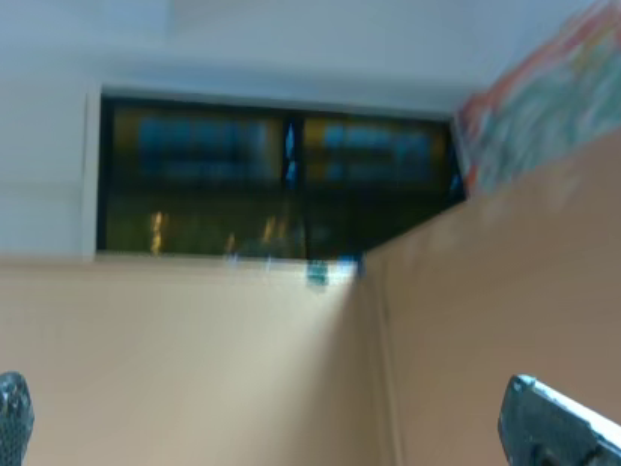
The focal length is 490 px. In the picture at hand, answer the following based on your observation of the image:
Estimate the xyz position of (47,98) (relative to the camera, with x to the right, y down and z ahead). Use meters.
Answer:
(-1.455, -0.743, 2.544)

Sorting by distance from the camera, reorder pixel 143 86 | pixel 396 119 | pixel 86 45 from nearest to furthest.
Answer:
pixel 86 45 → pixel 143 86 → pixel 396 119

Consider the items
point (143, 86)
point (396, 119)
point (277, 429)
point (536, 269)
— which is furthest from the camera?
point (396, 119)

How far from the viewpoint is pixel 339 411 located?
0.982 metres

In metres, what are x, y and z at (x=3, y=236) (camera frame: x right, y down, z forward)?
(-1.551, 0.021, 2.326)

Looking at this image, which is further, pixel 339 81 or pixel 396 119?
pixel 396 119

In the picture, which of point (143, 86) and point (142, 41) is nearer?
point (142, 41)

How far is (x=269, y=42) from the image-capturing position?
2525 mm

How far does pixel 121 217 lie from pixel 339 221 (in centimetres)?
126.1

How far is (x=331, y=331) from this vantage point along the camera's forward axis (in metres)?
1.030

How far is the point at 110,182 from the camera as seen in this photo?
8.459 feet

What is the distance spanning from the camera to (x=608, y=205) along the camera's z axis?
2.022 feet

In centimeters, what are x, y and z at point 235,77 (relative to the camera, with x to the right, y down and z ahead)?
(-42.7, -87.8, 270.1)

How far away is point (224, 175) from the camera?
281.9cm

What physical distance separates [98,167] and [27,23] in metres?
0.784

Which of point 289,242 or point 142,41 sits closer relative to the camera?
point 142,41

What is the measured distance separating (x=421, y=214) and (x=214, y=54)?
1.605 meters

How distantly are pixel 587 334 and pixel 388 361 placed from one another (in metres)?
0.456

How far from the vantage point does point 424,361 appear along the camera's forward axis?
2.988 feet

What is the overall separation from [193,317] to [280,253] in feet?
6.316

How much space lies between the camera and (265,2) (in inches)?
90.96

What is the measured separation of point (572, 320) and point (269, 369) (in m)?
0.531

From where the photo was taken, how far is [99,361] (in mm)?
821
